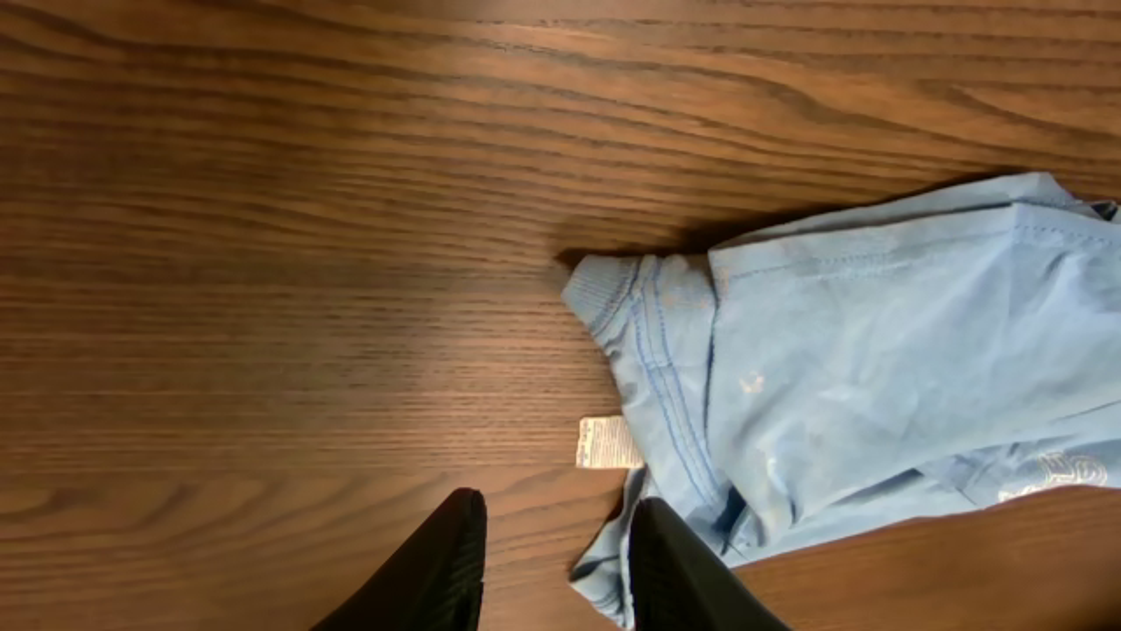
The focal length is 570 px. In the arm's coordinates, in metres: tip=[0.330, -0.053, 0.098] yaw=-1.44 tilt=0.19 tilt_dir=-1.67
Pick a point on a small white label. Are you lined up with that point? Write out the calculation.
Small white label: pixel (605, 447)
Spot straight below the gripper: (500, 264)
Offset right in the picture ≈ 0.040 m
Offset up in the picture ≈ -0.085 m
Picture right, in the arm's axes = (cos(yaw), sin(yaw)) = (cos(-1.44), sin(-1.44)) = (0.130, -0.991)
Picture up, in the arm's axes = (-sin(yaw), cos(yaw)) = (0.991, 0.130)
Move = offset right × picture right + offset up × picture up = 0.040 × (0.130, -0.991) + (-0.085) × (0.991, 0.130) = (-0.079, -0.051) m
Goal = tip + move = (0.330, -0.053) + (-0.079, -0.051) = (0.251, -0.104) m
Length of the move = √((-0.079)² + (-0.051)²) = 0.094 m
Lined up (within 0.02 m)? 0.094 ≥ 0.02, so no
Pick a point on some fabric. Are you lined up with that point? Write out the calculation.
Fabric: pixel (866, 360)
Spot straight below the gripper: (500, 264)
Offset right in the picture ≈ 0.133 m
Offset up in the picture ≈ -0.038 m
Picture right, in the arm's axes = (cos(yaw), sin(yaw)) = (cos(-1.44), sin(-1.44)) = (0.130, -0.991)
Picture up, in the arm's axes = (-sin(yaw), cos(yaw)) = (0.991, 0.130)
Move = offset right × picture right + offset up × picture up = 0.133 × (0.130, -0.991) + (-0.038) × (0.991, 0.130) = (-0.020, -0.137) m
Goal = tip + move = (0.330, -0.053) + (-0.020, -0.137) = (0.310, -0.190) m
Length of the move = √((-0.020)² + (-0.137)²) = 0.138 m
Lined up (within 0.02 m)? 0.138 ≥ 0.02, so no
